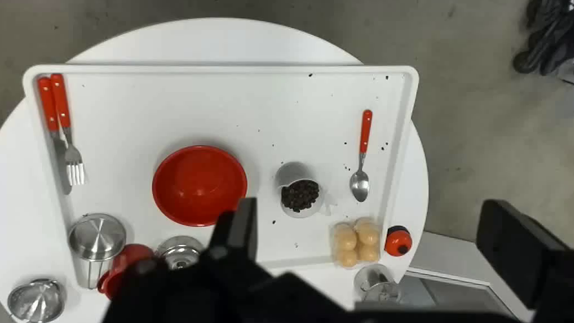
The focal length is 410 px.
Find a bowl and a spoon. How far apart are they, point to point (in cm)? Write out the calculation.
Bowl: at (199, 181), depth ≈ 75.2 cm
Spoon: at (359, 177), depth ≈ 82.6 cm
Offset in the image plane ≈ 30.9 cm
Depth offset = 82.6 - 75.2 = 7.4 cm
Distance = √(offset in the image plane² + depth offset²) = √(30.9² + 7.4²) = 31.8 cm
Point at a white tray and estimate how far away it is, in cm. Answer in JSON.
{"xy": [276, 113], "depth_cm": 73.0}
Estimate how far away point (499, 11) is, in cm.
152.1
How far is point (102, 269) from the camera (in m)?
0.795
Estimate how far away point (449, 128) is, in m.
1.718
